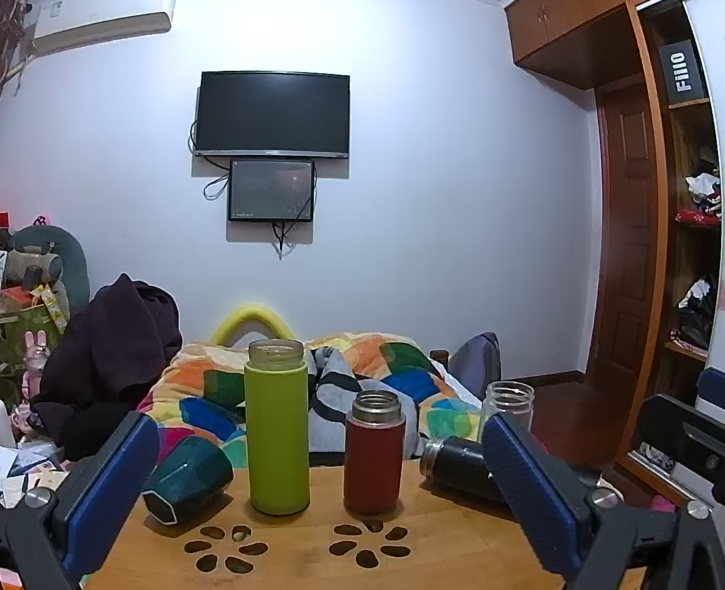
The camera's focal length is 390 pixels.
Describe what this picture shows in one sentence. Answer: Two dark blue gripper fingers reach over a wooden table holding several bottles and a dark green cup, with a colourful patchwork bedspread and wall-mounted screens behind.
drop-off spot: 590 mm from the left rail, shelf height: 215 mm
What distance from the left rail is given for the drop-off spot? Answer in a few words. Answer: 590 mm
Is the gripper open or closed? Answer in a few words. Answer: It is open
Tell me whether the spot at pixel column 0, row 326 is closer to the camera than the red bottle at pixel column 376, row 453. Reply YES or NO. Answer: NO
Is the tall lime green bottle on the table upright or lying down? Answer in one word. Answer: Upright
